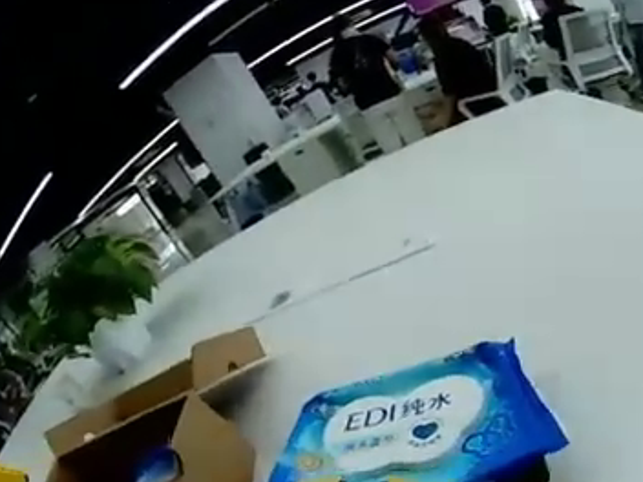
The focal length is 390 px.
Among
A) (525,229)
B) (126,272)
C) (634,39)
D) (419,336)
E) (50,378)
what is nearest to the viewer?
(419,336)

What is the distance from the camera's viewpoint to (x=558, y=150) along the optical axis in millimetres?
516

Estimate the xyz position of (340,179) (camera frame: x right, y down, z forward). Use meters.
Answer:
(0.052, -0.172, 1.075)

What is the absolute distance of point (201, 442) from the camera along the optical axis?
26.6 cm

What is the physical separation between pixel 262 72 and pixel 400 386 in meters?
6.442

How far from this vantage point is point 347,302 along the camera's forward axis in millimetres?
469

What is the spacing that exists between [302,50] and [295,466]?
637.8cm

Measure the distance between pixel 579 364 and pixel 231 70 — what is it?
6.059 m

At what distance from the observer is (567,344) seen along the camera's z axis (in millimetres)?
232

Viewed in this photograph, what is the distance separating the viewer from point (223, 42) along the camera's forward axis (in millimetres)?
5119

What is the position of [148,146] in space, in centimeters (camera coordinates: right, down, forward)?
(-279.1, -158.9, 571.5)

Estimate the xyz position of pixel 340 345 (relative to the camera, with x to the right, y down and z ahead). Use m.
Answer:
(0.020, 0.110, 0.395)

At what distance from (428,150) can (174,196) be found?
569.5cm

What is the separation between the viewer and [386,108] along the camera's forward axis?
8.893 feet

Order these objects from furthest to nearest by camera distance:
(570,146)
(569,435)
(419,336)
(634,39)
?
(634,39) → (570,146) → (419,336) → (569,435)

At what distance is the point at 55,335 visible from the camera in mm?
653

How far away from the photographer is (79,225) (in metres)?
5.589

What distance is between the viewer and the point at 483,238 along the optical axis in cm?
42.2

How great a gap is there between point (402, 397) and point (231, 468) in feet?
0.528

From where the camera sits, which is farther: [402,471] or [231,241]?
[231,241]

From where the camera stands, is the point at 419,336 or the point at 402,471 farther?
the point at 419,336

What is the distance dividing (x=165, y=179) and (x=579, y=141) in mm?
6230

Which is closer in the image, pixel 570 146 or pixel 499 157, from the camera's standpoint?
pixel 570 146
